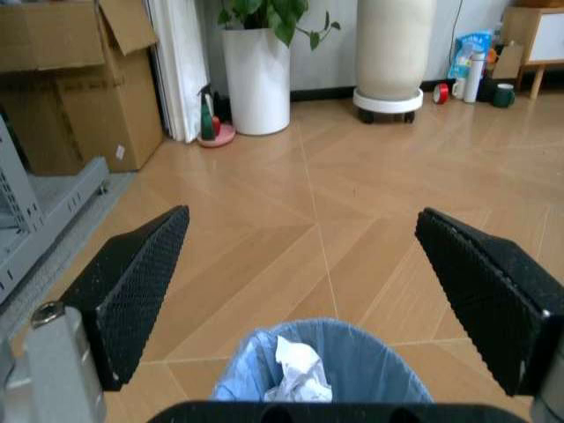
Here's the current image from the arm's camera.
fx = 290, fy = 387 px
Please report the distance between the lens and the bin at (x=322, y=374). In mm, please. 375
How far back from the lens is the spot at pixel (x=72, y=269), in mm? 860
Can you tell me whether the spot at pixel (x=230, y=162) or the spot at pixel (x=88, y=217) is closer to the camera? spot at pixel (x=88, y=217)
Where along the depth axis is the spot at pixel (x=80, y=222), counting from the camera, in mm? 1030
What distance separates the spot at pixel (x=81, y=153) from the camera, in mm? 1281
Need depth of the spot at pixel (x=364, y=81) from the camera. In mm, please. 1577
